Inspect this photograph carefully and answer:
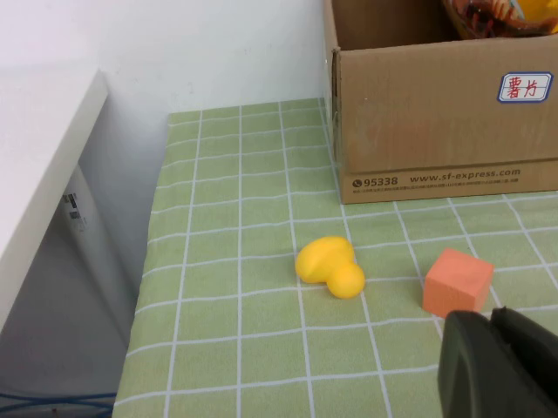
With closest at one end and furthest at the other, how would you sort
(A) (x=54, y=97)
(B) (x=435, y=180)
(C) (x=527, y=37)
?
(C) (x=527, y=37)
(B) (x=435, y=180)
(A) (x=54, y=97)

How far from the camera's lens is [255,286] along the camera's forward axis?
1.392 feet

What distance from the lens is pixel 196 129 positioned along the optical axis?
62.0cm

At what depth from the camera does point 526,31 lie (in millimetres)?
368

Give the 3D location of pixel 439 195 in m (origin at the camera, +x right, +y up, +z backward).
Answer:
(0.148, 0.019, -0.476)

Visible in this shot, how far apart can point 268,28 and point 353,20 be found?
0.094 meters

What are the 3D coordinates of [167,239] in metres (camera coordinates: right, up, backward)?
(-0.097, -0.022, -0.475)

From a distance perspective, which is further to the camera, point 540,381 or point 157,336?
point 157,336

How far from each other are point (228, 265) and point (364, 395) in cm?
15.9

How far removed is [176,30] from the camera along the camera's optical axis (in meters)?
0.585

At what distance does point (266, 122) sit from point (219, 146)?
2.70 inches

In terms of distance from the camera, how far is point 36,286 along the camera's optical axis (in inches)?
29.61

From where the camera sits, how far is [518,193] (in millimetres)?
476

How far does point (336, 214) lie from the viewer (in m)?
0.481

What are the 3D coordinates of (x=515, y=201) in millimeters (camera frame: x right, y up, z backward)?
(212, 13, -469)

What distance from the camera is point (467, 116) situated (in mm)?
416

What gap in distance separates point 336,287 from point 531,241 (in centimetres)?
16.8

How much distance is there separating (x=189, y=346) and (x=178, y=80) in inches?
13.86

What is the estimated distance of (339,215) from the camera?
1.572ft

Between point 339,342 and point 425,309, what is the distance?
0.070m

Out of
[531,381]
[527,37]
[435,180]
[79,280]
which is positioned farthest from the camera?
[79,280]

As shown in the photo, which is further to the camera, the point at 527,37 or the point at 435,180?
the point at 435,180

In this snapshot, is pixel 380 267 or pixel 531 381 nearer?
pixel 531 381
